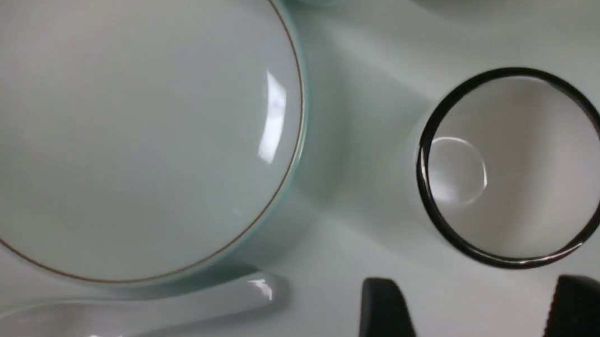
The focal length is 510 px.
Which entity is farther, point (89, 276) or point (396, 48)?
point (396, 48)

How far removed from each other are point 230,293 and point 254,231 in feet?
0.13

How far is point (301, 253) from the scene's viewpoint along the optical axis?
10.49 inches

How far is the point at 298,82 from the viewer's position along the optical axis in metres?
0.25

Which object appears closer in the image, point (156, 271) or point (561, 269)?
point (156, 271)

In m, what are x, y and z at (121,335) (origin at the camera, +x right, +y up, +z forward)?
(-0.092, -0.086, 0.260)

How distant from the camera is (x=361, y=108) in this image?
10.70 inches

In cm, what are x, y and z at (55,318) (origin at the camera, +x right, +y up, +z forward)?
(-12.6, -7.7, 25.9)

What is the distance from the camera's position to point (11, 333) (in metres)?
0.26

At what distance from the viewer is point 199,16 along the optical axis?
261mm

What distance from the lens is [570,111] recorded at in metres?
0.20

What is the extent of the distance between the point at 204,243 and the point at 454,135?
0.458ft

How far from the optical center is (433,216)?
19.5 cm

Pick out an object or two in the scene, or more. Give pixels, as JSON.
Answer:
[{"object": "black-rimmed cup", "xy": [515, 169]}]

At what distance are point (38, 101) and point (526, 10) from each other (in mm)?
259

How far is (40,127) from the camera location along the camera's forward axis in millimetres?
254
